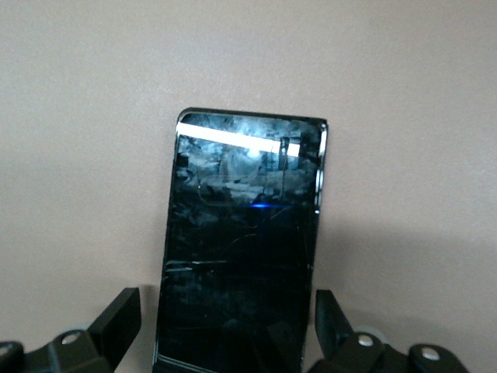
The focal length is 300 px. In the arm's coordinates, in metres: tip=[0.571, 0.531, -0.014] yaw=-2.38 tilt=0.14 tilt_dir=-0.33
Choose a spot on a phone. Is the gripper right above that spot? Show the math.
Phone: at (240, 248)
Spot straight below the gripper: (230, 297)
Error right in the image ≈ 0.008 m
Error up in the image ≈ 0.031 m
Image right, in the arm's axes = (cos(yaw), sin(yaw)) = (cos(-2.38), sin(-2.38)) = (-0.724, -0.690)
Image up, in the arm's axes = (-sin(yaw), cos(yaw)) = (0.690, -0.724)
Move = error right × image right + error up × image up = 0.008 × (-0.724, -0.690) + 0.031 × (0.690, -0.724) = (0.016, -0.028) m
Goal = tip + move = (0.571, 0.531) + (0.016, -0.028) = (0.587, 0.503) m
Distance to move = √(0.016² + (-0.028)²) = 0.032 m
Lined up (within 0.02 m)? 0.032 ≥ 0.02, so no
